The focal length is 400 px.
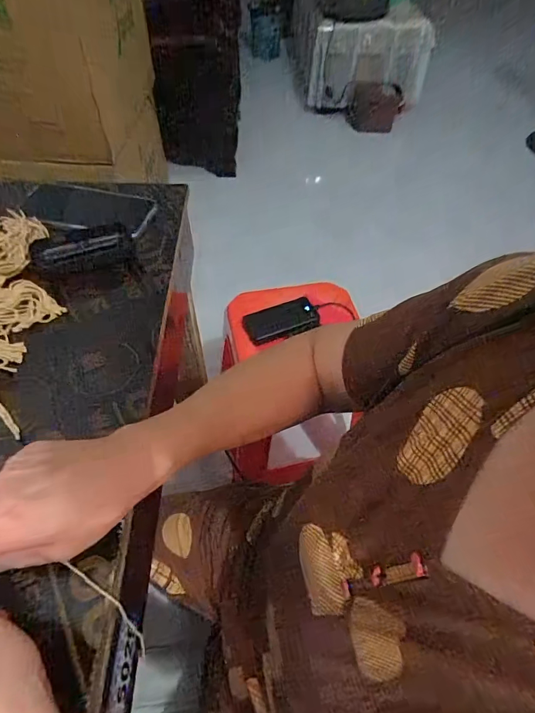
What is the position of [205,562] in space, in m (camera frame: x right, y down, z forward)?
(-0.083, 0.275, 0.535)

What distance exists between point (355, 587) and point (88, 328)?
34.1cm

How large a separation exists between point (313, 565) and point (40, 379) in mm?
292

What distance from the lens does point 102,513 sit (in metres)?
0.260

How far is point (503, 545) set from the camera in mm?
171

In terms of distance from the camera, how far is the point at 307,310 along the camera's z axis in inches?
35.37

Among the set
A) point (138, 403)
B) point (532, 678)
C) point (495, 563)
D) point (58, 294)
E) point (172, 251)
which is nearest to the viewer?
point (532, 678)

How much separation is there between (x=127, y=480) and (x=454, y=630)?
0.206m

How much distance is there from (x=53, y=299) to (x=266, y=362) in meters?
0.239

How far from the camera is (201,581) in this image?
53.1 centimetres

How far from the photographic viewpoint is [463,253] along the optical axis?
116.4 cm

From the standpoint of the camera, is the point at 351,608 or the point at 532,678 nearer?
the point at 532,678

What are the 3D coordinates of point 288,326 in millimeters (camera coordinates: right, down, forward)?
(47, -66, 871)

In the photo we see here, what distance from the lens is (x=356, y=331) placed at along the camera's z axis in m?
0.346

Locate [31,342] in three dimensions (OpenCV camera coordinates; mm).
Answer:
(-234, -14, 397)

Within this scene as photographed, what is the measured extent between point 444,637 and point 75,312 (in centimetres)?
41.3

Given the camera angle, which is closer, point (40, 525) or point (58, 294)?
point (40, 525)

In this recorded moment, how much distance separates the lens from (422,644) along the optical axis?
188 mm

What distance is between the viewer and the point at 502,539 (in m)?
0.172

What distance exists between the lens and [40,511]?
24.3 centimetres

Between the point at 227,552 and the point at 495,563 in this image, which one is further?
the point at 227,552

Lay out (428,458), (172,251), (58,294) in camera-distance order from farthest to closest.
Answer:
1. (172,251)
2. (58,294)
3. (428,458)

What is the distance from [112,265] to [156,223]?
0.092 m
